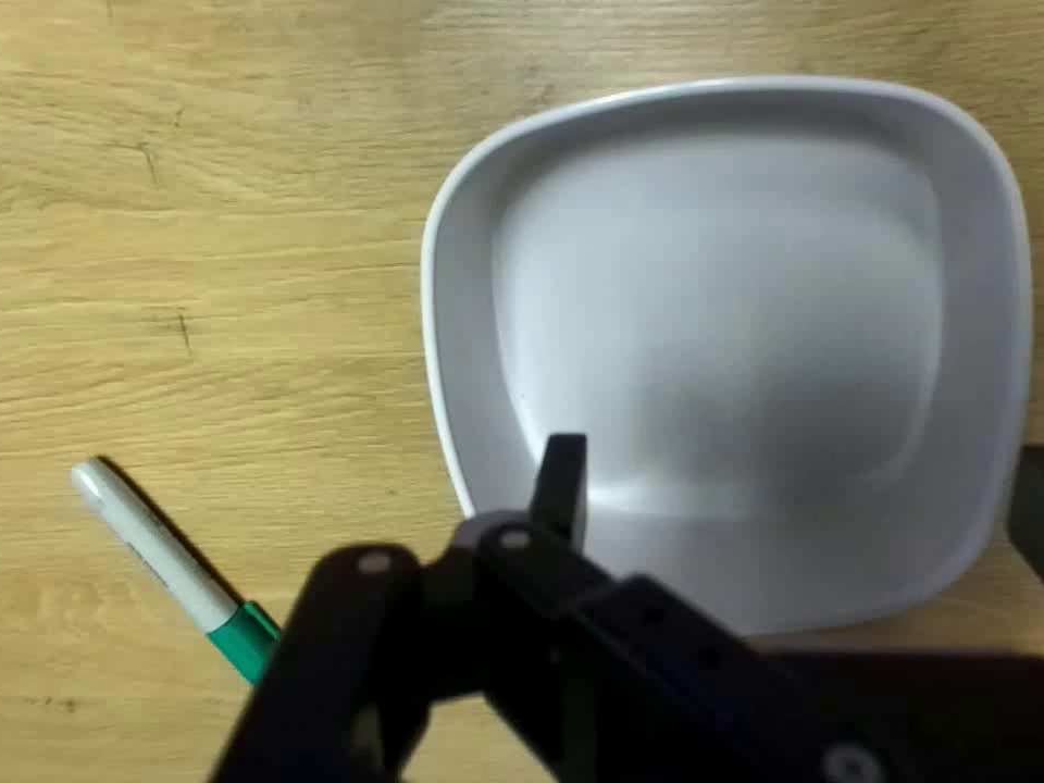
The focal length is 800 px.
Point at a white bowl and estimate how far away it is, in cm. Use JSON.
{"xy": [728, 248], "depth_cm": 28.6}
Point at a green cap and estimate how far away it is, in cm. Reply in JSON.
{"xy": [244, 637], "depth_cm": 34.9}
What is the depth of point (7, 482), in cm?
34.0
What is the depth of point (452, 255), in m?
0.254
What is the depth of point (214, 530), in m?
0.344
